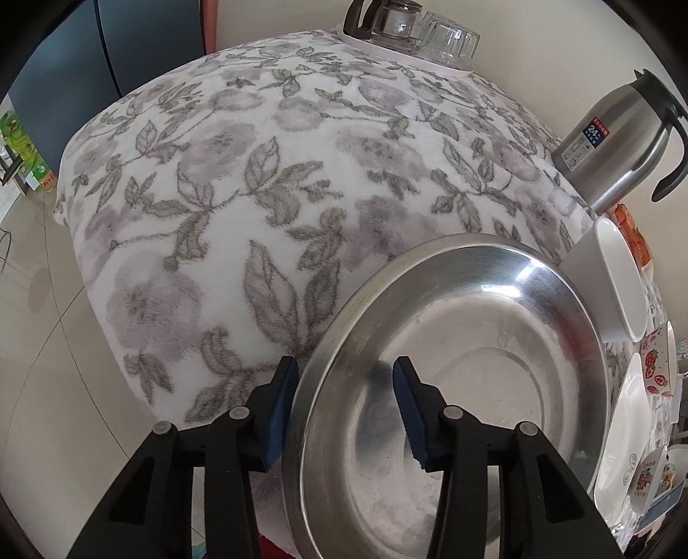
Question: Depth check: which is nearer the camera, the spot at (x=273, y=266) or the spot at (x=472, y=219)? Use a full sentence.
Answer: From the camera's viewpoint, the closer of the spot at (x=273, y=266) and the spot at (x=472, y=219) is the spot at (x=273, y=266).

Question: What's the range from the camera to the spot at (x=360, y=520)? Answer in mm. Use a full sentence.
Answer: From the look of it, the spot at (x=360, y=520) is 101mm from the camera.

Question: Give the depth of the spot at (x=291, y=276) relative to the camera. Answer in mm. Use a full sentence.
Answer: The camera is separated from the spot at (x=291, y=276) by 141mm.

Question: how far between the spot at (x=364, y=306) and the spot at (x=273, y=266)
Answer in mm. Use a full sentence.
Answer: The direct distance between the spot at (x=364, y=306) and the spot at (x=273, y=266) works out to 62mm.

